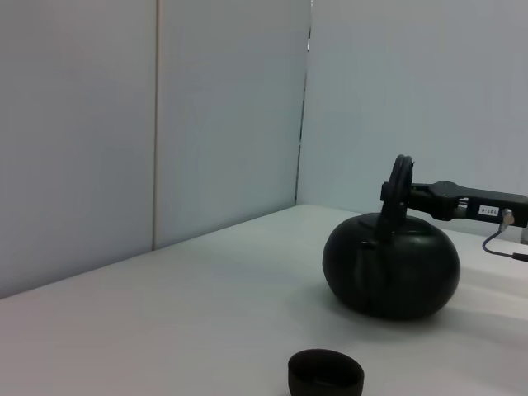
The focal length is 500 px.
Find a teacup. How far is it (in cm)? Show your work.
Position in the image: (325, 373)
Edge pixels: (288, 372), (363, 372)
Apparent size = 363 - 288 = 75 px
Physical size ~ 5.1 cm
Distance = focal length * physical size / apparent size = 500 * 5.1 / 75 = 34.0 cm
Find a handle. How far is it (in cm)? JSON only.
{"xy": [401, 177], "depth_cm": 45.4}
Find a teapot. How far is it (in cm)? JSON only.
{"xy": [392, 268], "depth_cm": 44.2}
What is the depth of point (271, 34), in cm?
82.0
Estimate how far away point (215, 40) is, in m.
0.699
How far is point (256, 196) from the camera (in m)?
0.861
